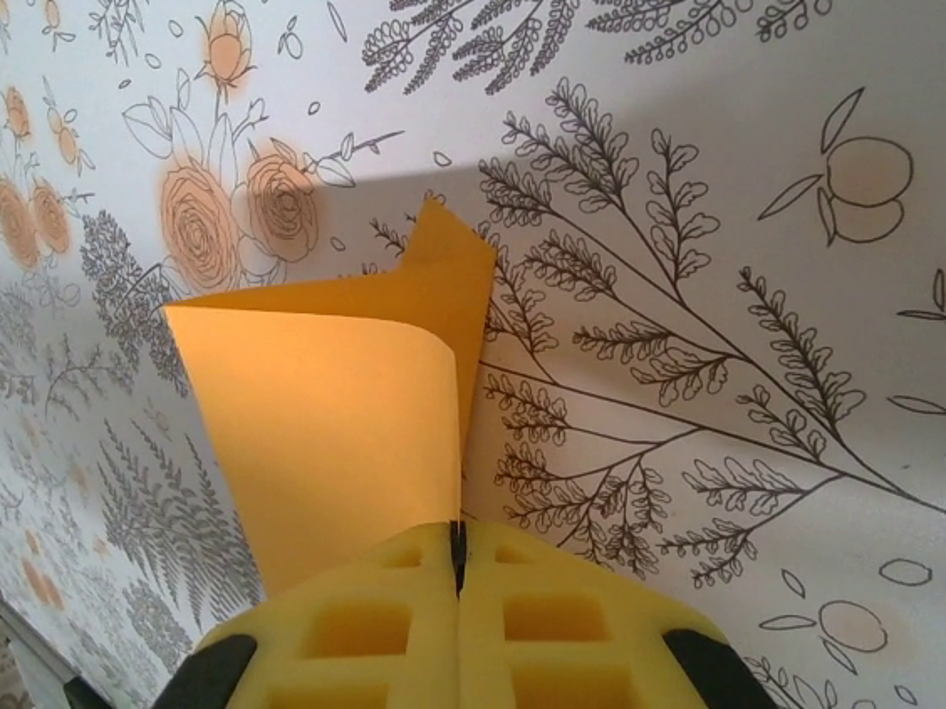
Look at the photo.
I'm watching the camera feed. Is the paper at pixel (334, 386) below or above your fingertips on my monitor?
above
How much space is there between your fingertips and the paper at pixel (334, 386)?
40 millimetres
